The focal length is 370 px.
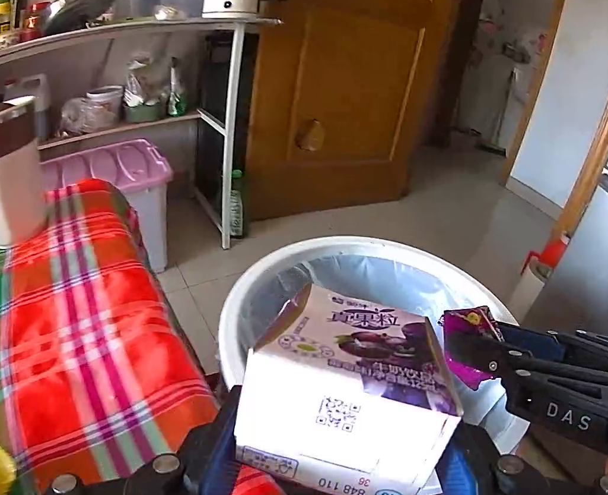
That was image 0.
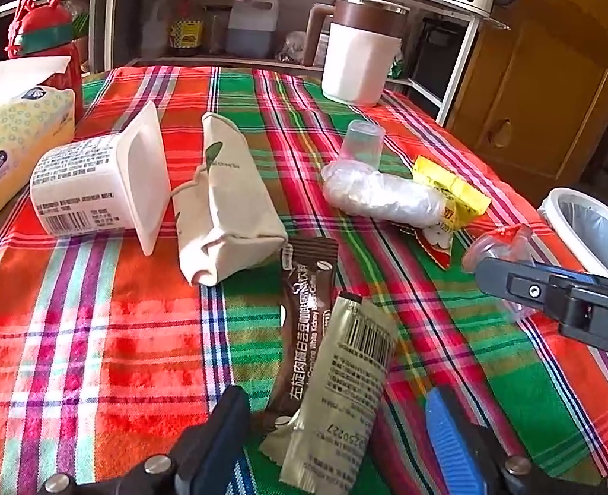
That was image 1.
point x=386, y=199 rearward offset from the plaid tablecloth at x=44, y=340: 7.4 cm
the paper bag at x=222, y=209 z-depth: 14.5 cm
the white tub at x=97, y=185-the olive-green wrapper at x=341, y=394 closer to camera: the olive-green wrapper
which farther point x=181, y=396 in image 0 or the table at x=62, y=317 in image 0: the table at x=62, y=317 in image 0
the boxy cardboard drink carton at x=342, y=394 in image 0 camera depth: 7.8 cm
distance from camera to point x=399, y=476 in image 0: 7.7 cm
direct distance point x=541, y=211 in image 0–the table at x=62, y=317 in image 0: 259.3 cm
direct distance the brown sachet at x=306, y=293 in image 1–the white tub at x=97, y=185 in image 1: 10.7 cm
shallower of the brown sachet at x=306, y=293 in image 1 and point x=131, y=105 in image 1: the brown sachet at x=306, y=293 in image 1
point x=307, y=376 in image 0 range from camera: 8.0 cm
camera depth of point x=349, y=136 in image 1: 23.0 cm
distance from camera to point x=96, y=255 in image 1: 16.5 cm
